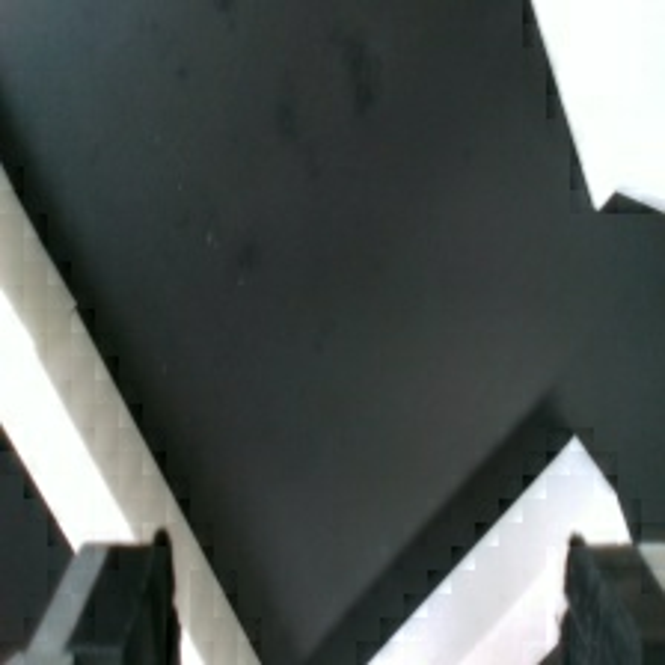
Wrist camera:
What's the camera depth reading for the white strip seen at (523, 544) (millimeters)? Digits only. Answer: 199
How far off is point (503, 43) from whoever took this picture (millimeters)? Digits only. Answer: 180
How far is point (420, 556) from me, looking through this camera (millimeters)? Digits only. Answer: 216
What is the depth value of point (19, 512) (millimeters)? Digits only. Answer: 202
